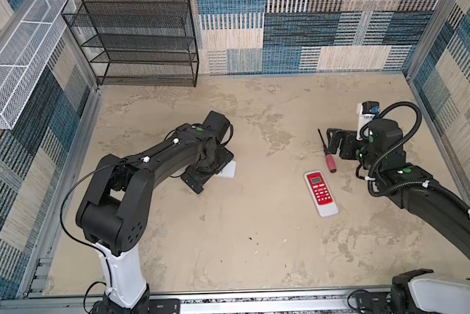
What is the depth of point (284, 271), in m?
0.81
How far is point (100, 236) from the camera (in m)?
0.49
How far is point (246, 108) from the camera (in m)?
1.14
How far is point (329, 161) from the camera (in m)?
0.99
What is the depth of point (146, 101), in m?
1.17
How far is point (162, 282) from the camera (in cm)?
80.2
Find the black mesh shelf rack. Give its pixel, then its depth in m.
(129, 35), 1.125 m
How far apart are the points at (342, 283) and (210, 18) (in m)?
0.85
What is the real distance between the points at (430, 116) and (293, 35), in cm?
55.8
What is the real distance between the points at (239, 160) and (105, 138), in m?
0.45
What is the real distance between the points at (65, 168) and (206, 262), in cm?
56.3
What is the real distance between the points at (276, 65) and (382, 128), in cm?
63.1
